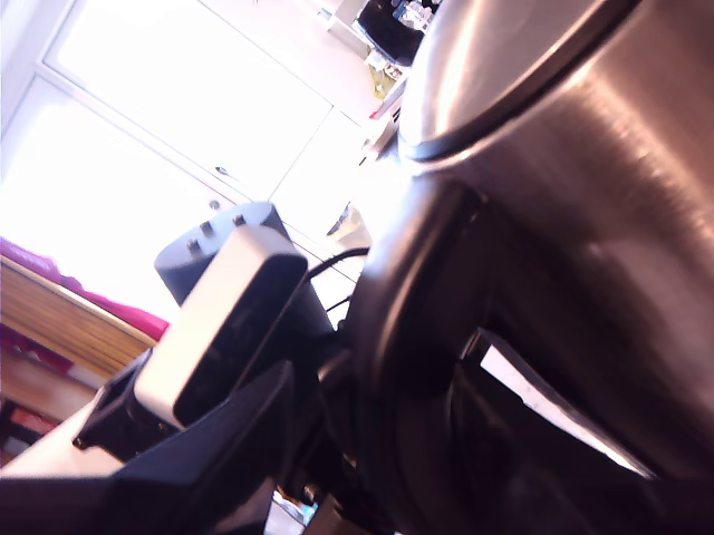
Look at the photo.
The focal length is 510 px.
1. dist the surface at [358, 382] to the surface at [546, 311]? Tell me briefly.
About 4.8 cm, straight-line.
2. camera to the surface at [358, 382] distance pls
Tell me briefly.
Roughly 12.1 cm from the viewpoint.
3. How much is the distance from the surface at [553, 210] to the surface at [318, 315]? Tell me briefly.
Estimated: 13.6 cm.
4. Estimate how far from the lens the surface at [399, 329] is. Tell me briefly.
Its depth is about 11.4 cm.
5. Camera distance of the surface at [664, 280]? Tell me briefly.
Roughly 10.1 cm from the viewpoint.
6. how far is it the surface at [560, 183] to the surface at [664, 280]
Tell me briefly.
Roughly 2.8 cm in a straight line.
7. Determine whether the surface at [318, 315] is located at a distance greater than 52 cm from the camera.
No
